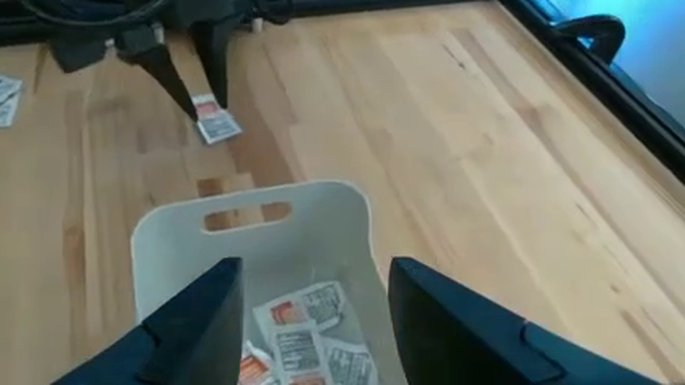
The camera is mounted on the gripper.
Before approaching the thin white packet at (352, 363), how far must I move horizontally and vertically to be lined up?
Right 3.6cm, then down 15.7cm
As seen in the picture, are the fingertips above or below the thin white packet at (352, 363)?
Above
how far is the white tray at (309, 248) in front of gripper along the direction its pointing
21.6cm
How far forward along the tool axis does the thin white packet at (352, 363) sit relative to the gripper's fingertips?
16.2cm
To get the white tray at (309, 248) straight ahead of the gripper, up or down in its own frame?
Down
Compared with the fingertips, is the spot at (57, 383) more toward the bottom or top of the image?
Bottom
